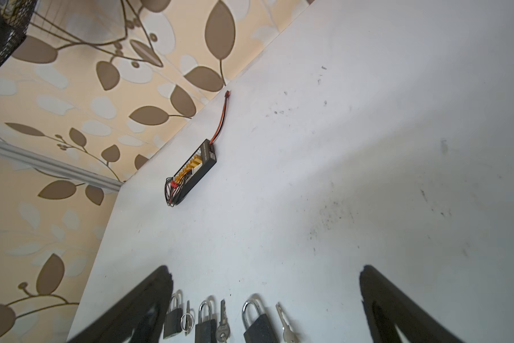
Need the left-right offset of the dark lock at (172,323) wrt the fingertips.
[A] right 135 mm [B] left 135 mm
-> [B]
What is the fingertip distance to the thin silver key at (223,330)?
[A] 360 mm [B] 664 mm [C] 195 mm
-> [C]
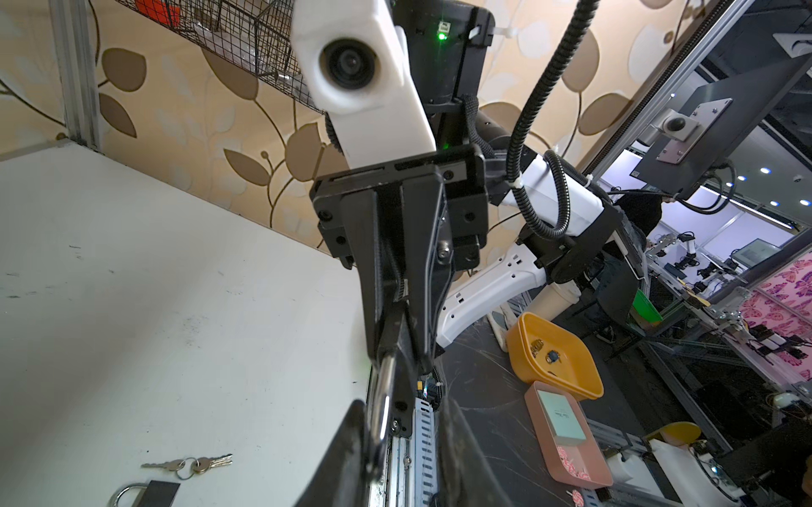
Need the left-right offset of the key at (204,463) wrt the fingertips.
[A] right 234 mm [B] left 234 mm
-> [B]
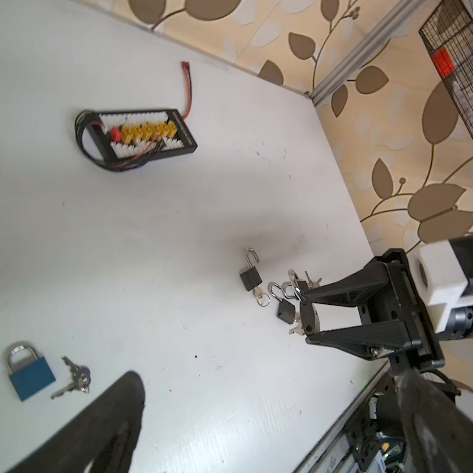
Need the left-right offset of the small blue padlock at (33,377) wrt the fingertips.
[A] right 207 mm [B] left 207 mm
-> [B]
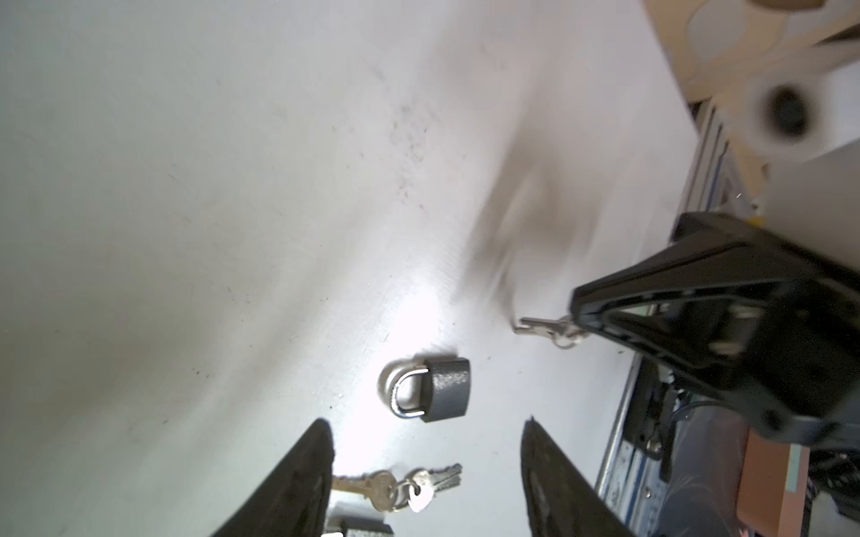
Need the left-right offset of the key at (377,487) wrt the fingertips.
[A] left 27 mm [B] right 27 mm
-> [A]
